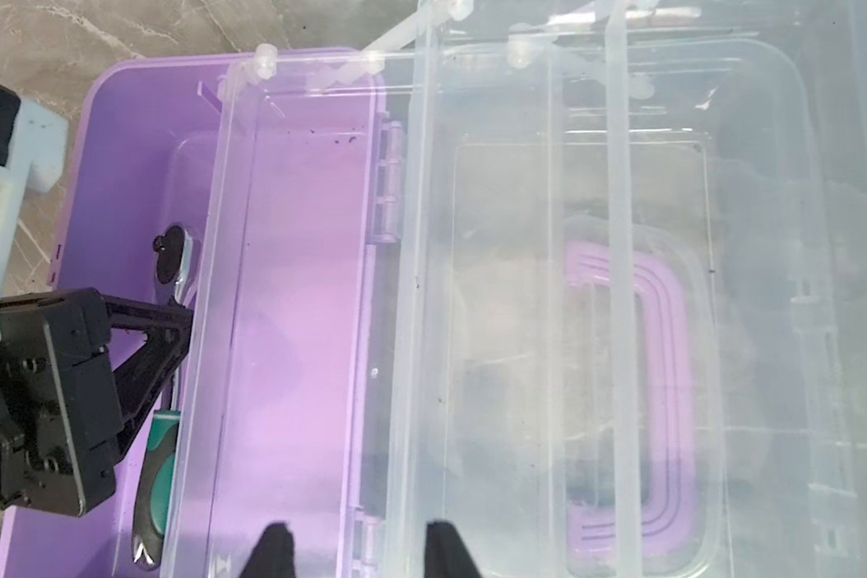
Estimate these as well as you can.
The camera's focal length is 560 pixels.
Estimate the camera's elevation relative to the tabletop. 11.4 inches.
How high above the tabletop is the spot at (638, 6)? 4.9 inches.
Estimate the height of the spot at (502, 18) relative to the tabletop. 4.8 inches.
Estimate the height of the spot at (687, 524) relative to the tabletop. 0.0 inches.
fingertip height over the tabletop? 7.5 inches.
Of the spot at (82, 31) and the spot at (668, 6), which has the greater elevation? The spot at (668, 6).
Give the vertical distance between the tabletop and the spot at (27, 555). 2.1 inches.
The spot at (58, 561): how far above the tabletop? 1.3 inches.
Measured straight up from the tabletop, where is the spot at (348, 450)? 2.7 inches.
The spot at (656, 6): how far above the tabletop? 4.9 inches.
